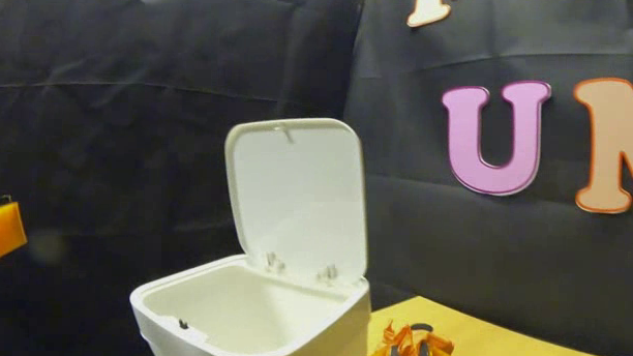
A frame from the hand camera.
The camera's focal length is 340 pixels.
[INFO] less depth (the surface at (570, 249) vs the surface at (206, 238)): the surface at (570, 249)
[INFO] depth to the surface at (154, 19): 1013 mm
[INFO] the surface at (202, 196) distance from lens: 1087 mm
